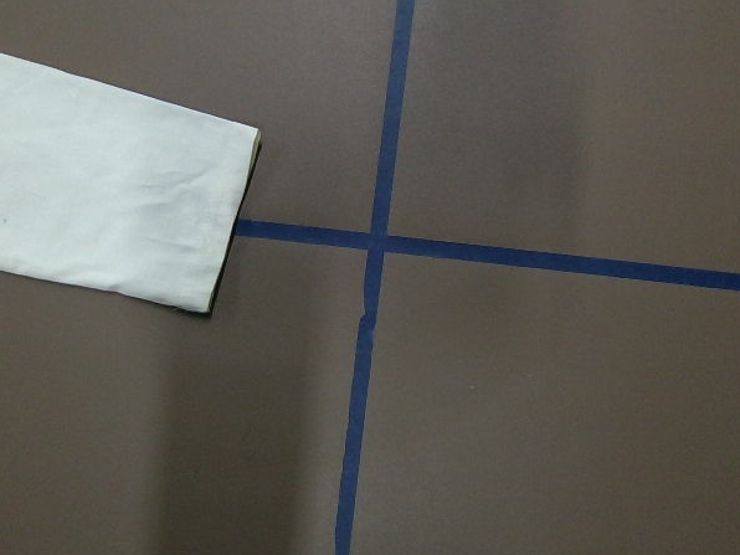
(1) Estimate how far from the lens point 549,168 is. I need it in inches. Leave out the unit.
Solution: 13.4
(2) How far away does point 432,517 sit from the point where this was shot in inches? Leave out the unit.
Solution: 13.7
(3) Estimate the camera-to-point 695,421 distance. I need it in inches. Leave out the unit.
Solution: 13.5
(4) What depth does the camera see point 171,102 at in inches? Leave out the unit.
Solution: 13.6
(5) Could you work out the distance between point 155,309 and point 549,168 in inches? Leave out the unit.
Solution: 9.9
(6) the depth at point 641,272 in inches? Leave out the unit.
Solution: 13.4
